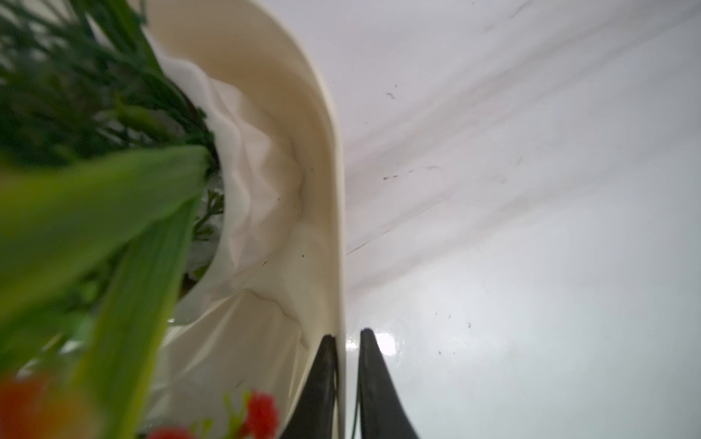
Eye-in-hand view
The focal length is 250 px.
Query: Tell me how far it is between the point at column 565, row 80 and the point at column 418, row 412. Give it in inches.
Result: about 8.3 inches
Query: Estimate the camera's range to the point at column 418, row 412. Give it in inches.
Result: about 6.8 inches
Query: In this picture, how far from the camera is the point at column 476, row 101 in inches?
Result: about 5.6 inches
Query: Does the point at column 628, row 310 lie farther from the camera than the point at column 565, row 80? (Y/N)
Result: Y
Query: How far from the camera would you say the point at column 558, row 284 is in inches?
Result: about 6.3 inches
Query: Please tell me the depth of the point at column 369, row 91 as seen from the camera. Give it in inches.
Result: about 5.5 inches
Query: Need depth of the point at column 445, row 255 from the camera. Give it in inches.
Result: about 6.1 inches
